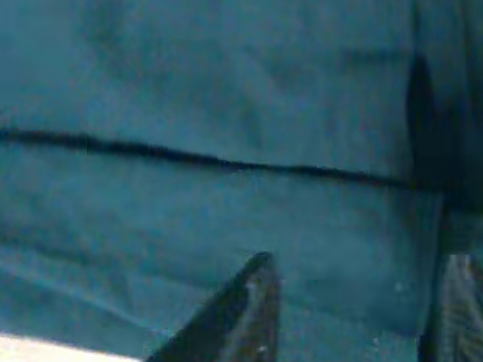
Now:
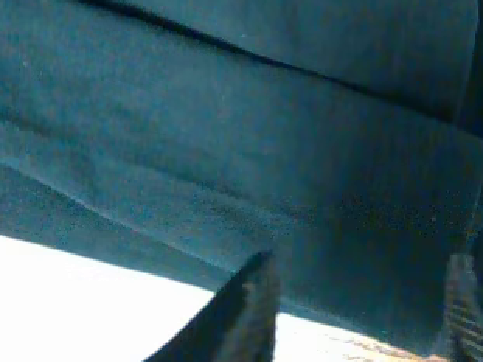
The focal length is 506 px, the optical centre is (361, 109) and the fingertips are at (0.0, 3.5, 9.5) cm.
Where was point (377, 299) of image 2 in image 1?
out of view
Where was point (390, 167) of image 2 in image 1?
[352, 243]
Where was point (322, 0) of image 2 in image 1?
[275, 103]
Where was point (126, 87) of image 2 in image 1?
[140, 213]
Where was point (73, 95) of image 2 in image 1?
[103, 228]
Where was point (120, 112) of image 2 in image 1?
[138, 234]
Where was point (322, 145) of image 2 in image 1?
[290, 235]
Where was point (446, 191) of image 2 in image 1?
[408, 257]
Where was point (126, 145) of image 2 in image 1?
[147, 261]
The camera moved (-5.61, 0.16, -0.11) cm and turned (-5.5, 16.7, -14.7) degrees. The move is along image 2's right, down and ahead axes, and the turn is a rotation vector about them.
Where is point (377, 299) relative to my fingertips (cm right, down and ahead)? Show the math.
Same point in image 1: out of view, so can't triangulate
Depth by eye ≈ 13.0 cm
Right of the camera = (x - centre x) × depth / focal length = (377 - 361) × 13.0 / 506 = 0.4 cm
Down from the camera = (y - centre y) × depth / focal length = (299 - 109) × 13.0 / 506 = 4.9 cm
Offset = (right, down, depth) - fingertips = (0.4, 4.9, 13.0) - (0.0, 3.5, 9.5) = (0.4, 1.4, 3.5) cm
Between the fingers? no
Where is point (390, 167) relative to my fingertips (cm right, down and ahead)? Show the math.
Same point in image 1: (352, 243)
Lens distortion: small
Without the rotation = (352, 243) rotated by (5.5, -16.7, 14.7) degrees = (173, 172)
Parallax in x = 173 - 390 = -217 px
Pixels from centre = 173 - 361 = -188 px
Depth = (focal length × move right - pixels from centre × move ahead) / parallax = (506 × (-5.61) - (-188) × (-0.11)) / (-217) = (-2838.66 - 20.68) / (-217) = -2859.34 / (-217) = 13.2 cm
Right of the camera = (x - centre x) × depth / focal length = (390 - 361) × 13.2 / 506 = 0.8 cm
Down from the camera = (y - centre y) × depth / focal length = (167 - 109) × 13.2 / 506 = 1.5 cm
Offset = (right, down, depth) - fingertips = (0.8, 1.5, 13.2) - (0.0, 3.5, 9.5) = (0.8, -2.0, 3.7) cm
Between the fingers? no
